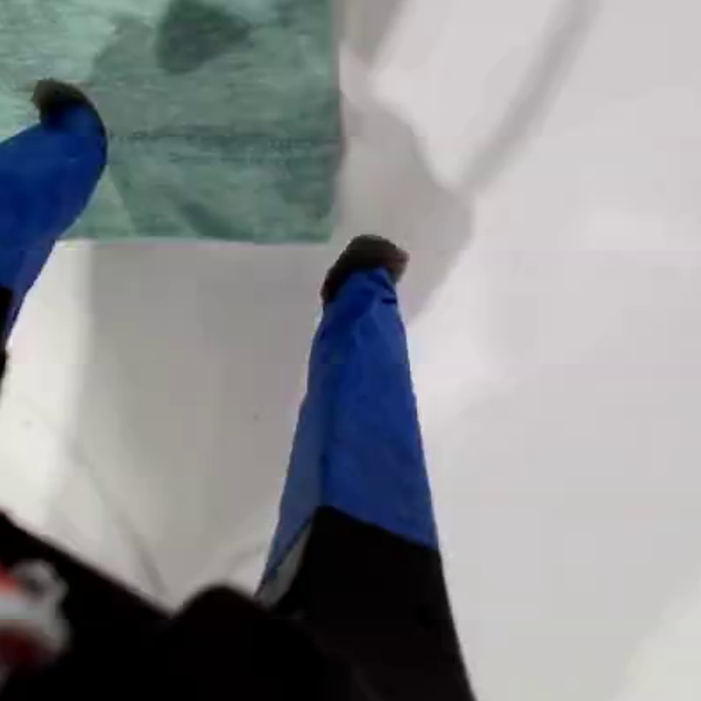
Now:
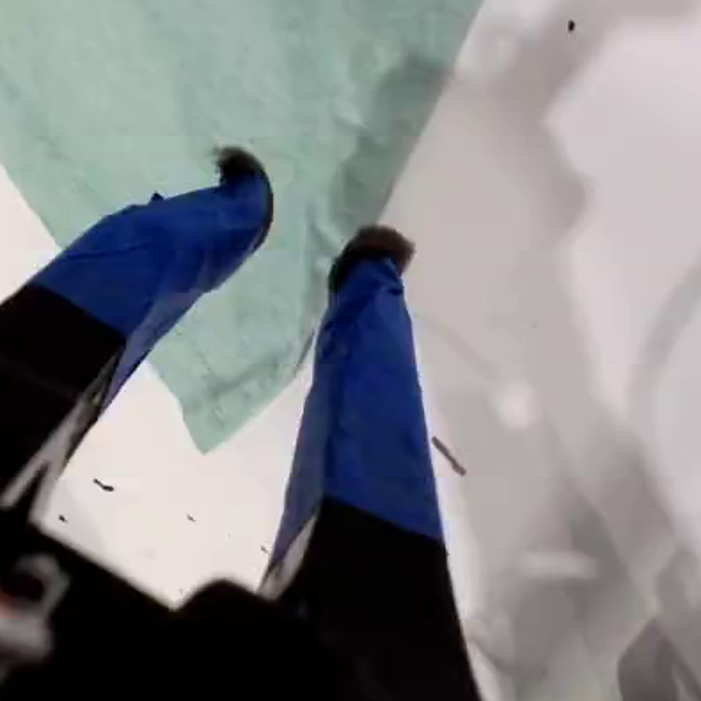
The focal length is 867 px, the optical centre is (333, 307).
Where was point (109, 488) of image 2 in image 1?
out of view
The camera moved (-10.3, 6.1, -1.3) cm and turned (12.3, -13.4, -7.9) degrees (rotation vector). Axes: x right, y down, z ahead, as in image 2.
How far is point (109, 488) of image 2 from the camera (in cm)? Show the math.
Same point in image 1: out of view, so can't triangulate
Depth ≈ 38.2 cm
